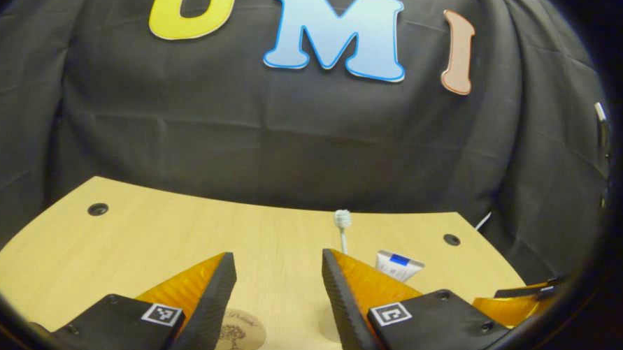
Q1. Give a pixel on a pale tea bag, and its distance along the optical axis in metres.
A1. I can't spot any pale tea bag.

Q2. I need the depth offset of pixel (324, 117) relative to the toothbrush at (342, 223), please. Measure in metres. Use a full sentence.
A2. The camera's distance to pixel (324, 117) is greater than its distance to the toothbrush at (342, 223) by 0.405 meters.

